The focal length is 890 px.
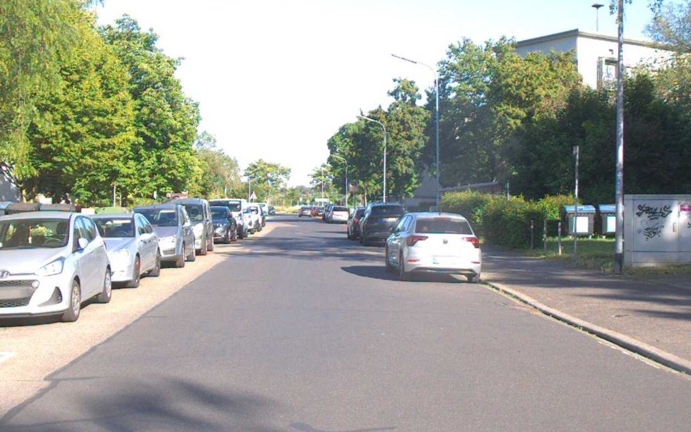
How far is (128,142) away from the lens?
4150cm

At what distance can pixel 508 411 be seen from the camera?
693 cm

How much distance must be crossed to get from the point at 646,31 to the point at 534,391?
76294 mm

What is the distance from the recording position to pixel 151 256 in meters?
18.8

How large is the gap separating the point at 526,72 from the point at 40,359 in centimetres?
6414

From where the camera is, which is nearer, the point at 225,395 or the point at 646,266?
the point at 225,395

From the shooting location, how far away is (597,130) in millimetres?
41700

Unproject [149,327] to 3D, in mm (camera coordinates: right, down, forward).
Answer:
(-2546, 1376, 11514)

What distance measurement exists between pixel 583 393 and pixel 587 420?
1033 millimetres

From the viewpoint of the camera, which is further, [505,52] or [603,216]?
[505,52]

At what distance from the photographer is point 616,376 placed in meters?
8.46

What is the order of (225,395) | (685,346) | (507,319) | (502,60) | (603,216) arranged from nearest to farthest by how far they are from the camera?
(225,395), (685,346), (507,319), (603,216), (502,60)

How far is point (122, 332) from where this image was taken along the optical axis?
11.1 meters

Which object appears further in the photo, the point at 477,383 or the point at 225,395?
the point at 477,383

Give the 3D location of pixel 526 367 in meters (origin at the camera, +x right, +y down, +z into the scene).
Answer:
(1.78, 1.42, 8.85)

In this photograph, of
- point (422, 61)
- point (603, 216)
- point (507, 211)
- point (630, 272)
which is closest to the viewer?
point (630, 272)

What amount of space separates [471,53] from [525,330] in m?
68.9

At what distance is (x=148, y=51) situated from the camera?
50.9 metres

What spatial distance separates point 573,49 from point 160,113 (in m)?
37.9

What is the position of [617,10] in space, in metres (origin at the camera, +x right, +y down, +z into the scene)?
(5.49, -3.94, 18.04)

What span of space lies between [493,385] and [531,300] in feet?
26.7

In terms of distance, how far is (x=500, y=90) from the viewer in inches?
2857

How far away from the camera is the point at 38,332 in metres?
11.5
